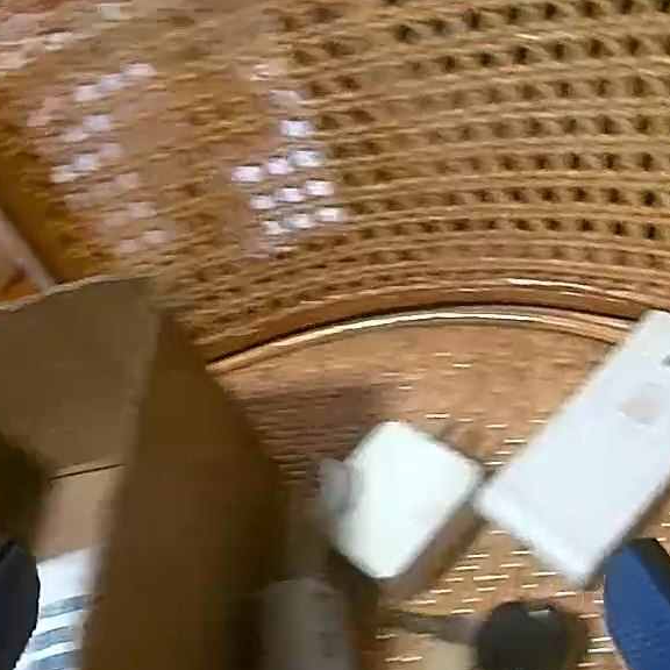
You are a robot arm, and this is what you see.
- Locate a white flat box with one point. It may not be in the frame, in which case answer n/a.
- 622,461
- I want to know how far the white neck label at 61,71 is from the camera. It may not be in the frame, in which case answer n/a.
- n/a
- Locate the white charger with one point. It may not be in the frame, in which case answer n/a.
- 404,513
